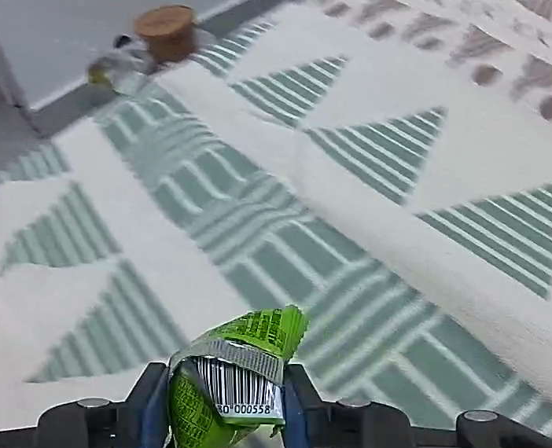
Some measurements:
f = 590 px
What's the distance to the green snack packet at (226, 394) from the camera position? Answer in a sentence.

From the viewpoint of this photo, the green snack packet at (226, 394) is 12.5 cm away.

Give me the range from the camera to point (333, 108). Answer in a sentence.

The depth at point (333, 108) is 32.4 cm.

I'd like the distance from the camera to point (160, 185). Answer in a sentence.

In this image, the depth of point (160, 185) is roughly 31.4 cm.

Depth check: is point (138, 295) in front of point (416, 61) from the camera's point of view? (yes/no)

yes

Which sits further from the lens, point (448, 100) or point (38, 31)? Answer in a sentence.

Comparing how far point (38, 31) and point (448, 100) are from the camera, the farther is point (38, 31).

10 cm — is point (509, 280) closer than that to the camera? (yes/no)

no

